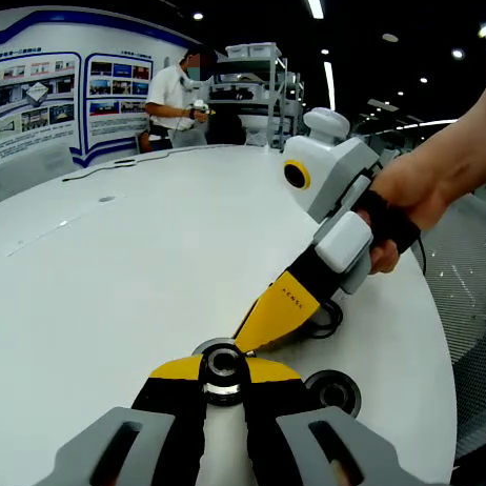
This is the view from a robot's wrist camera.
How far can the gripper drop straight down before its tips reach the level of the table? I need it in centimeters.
2.8 centimetres.

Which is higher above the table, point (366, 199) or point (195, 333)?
Point (366, 199).

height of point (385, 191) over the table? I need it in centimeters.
11.4 centimetres.

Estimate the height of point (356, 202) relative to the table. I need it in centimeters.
10.5 centimetres.

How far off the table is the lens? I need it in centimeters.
13.9 centimetres.

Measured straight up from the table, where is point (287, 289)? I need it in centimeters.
6.0 centimetres.

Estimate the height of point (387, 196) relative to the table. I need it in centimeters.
11.1 centimetres.

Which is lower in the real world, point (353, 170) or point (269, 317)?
Point (269, 317).

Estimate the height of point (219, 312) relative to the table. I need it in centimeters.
0.0 centimetres.

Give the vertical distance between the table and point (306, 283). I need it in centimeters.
6.3 centimetres.

